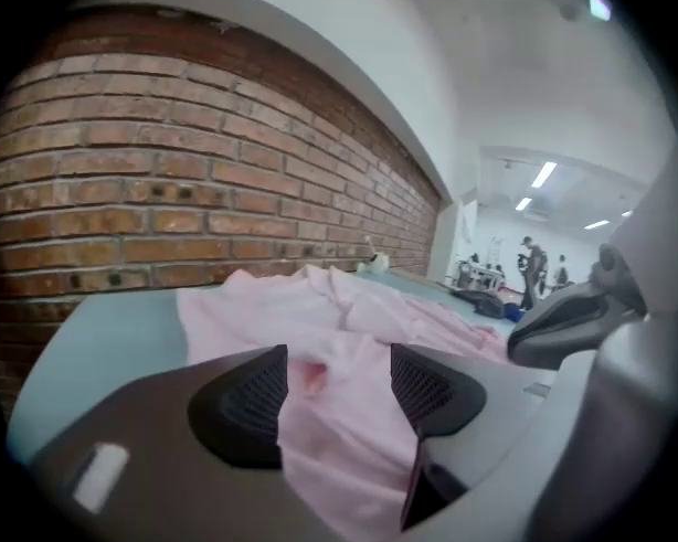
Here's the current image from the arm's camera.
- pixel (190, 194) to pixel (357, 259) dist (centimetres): 61.1
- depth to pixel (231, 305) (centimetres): 25.7
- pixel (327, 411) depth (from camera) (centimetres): 11.9
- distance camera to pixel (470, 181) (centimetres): 126.5
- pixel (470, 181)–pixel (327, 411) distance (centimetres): 200.7
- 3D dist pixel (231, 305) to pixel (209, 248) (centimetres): 16.6
